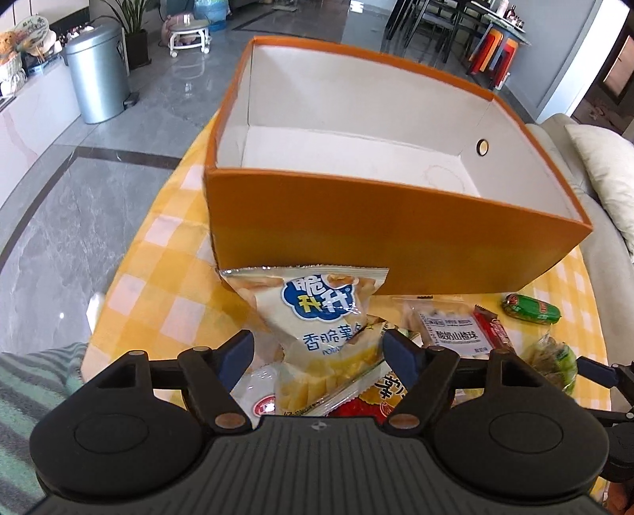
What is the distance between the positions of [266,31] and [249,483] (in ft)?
8.11

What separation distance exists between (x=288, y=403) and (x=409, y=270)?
0.384 feet

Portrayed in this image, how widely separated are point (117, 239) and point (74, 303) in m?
0.20

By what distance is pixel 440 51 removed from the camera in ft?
7.28

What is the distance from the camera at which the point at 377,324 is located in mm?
158

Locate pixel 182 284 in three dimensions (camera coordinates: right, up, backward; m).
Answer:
(-0.101, -0.015, -0.204)

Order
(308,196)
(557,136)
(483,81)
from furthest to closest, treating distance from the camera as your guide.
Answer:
(483,81), (557,136), (308,196)

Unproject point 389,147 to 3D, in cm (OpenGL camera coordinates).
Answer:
(8.7, 14.5, -33.8)

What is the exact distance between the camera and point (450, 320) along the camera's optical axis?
0.21 metres

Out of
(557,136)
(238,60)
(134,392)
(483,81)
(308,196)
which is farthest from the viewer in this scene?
(483,81)

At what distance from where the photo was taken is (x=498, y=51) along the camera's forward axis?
1.65m

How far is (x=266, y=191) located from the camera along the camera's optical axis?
4.93 inches

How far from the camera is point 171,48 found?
120.7cm

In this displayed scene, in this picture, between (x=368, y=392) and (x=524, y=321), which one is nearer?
(x=368, y=392)

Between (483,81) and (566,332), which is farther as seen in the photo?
(483,81)

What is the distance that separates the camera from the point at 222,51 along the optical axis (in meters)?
1.36

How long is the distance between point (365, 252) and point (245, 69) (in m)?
0.18

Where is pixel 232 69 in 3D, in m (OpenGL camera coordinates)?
(-0.440, 0.996, -1.220)

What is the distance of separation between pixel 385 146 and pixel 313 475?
14.03 inches

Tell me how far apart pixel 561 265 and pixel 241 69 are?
43.8 centimetres

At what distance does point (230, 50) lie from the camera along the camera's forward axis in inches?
54.29

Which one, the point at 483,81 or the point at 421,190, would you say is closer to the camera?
the point at 421,190

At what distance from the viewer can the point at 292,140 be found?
311 millimetres
